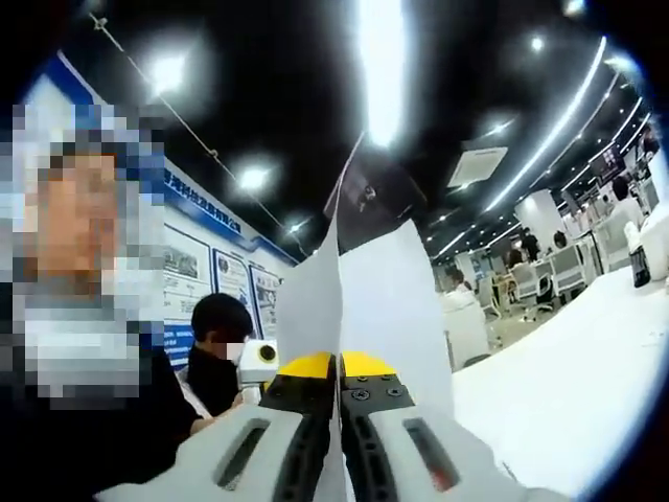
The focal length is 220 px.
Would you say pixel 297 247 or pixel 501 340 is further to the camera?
pixel 297 247

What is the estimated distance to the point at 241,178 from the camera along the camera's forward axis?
8.377 ft

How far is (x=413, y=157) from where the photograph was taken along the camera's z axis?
9.049 ft

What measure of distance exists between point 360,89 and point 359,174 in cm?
159.5

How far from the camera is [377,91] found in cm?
149.9

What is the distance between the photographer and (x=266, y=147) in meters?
2.239

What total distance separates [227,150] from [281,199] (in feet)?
4.104

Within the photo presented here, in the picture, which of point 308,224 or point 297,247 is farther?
point 297,247

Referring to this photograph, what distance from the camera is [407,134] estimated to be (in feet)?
7.694

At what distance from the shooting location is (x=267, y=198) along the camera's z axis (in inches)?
121.47

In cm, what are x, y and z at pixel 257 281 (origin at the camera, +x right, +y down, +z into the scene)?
(-102.1, 36.3, 275.5)

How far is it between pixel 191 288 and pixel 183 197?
811 mm

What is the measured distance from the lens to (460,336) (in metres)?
1.612

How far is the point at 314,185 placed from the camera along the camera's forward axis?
10.113ft

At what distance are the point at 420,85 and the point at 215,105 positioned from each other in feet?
6.777

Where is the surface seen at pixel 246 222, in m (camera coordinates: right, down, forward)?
(-1.275, -0.458, 2.947)

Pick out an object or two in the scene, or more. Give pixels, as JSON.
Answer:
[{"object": "white bench", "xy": [564, 397]}]

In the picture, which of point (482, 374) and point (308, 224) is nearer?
point (482, 374)
